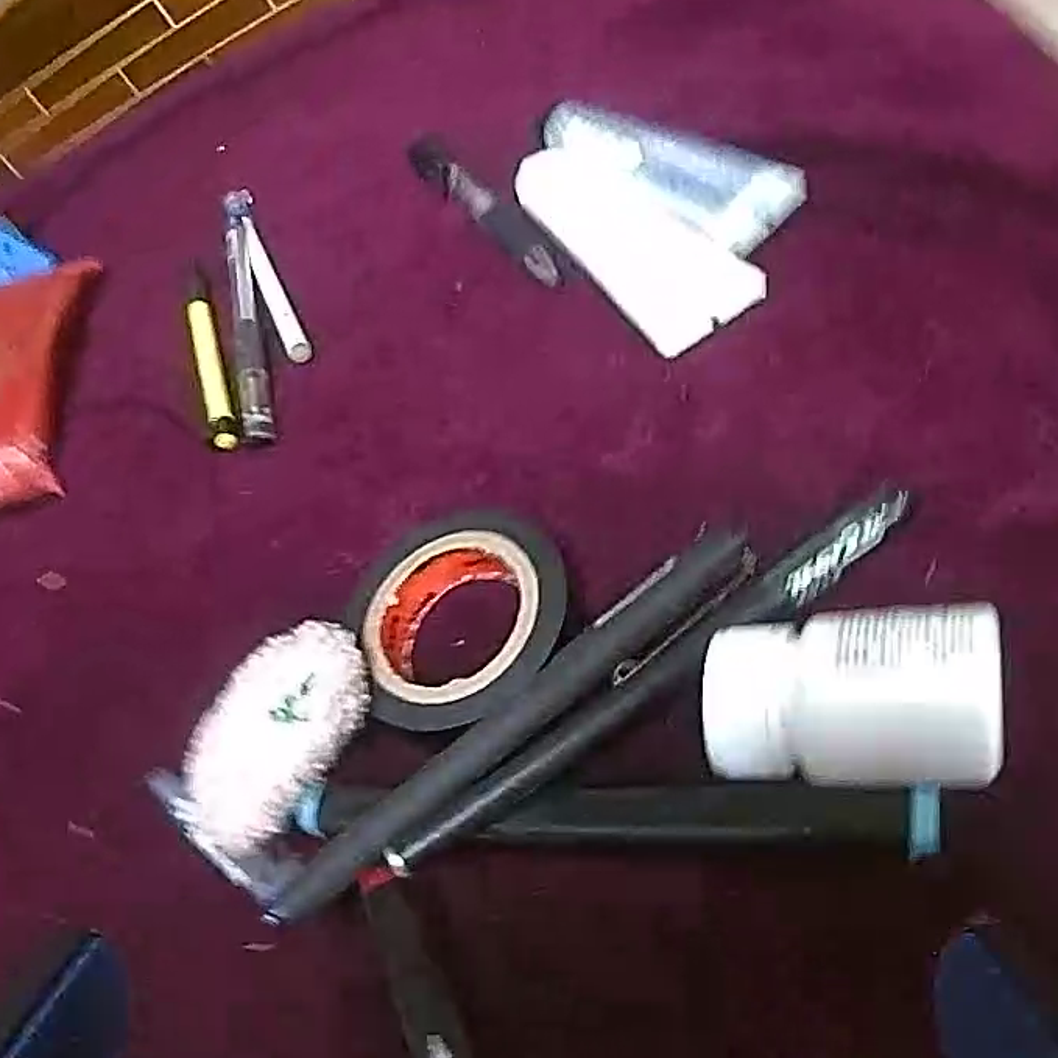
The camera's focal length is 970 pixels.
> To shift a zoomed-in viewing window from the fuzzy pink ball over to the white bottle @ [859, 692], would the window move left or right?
Right
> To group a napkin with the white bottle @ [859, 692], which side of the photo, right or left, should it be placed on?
Right
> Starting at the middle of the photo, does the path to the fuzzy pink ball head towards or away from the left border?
Towards
